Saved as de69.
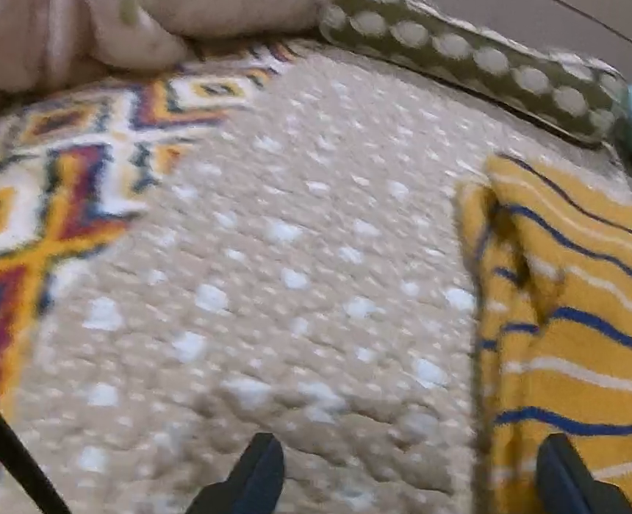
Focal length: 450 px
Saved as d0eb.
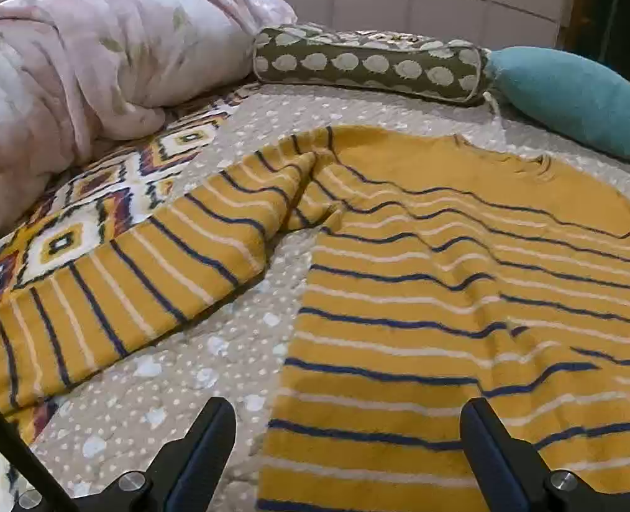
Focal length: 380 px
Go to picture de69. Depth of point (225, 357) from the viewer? 16.3 cm
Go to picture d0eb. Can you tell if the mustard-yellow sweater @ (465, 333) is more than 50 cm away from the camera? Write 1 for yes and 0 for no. 0
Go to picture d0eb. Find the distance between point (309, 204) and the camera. 32.5 cm
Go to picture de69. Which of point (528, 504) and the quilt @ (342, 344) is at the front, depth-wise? point (528, 504)
